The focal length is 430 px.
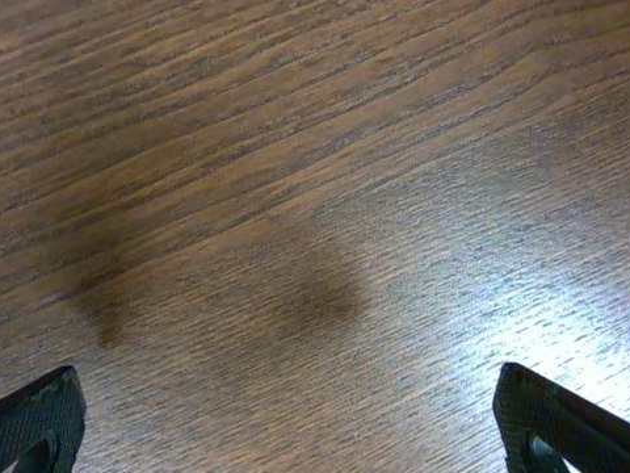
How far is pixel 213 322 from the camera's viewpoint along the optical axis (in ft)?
0.373

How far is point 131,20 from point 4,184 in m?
0.050

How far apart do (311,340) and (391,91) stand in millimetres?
72

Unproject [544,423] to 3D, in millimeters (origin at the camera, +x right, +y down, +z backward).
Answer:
(42, 34, -80)

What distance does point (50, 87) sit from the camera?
98mm

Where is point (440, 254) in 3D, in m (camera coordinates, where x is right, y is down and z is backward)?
(0.036, 0.005, -0.124)

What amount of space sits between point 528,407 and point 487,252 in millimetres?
52

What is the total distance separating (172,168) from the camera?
106 mm

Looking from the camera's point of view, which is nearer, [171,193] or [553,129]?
[171,193]

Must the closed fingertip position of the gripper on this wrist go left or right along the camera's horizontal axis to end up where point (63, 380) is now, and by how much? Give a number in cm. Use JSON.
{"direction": "left", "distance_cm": 4.6}

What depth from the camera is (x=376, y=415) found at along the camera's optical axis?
127 millimetres

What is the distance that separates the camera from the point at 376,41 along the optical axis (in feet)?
0.372

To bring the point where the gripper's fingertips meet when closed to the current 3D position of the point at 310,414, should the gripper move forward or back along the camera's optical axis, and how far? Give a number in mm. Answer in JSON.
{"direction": "forward", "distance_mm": 28}

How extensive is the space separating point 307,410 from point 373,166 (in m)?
0.072

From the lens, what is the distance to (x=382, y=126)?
11.7 centimetres

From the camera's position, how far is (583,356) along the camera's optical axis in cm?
13.9

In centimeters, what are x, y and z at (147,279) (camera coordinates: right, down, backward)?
(-4.4, 1.1, -10.8)

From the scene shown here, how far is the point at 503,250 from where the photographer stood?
0.128m

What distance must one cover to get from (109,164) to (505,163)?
0.109 metres

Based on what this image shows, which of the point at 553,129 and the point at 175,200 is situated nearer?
the point at 175,200

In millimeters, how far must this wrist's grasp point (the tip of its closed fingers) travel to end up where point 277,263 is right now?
34

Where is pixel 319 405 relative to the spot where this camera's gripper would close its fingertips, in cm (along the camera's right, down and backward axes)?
(0.7, 1.5, -2.8)

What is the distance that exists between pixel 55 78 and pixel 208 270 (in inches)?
2.33

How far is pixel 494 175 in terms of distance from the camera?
0.411 ft
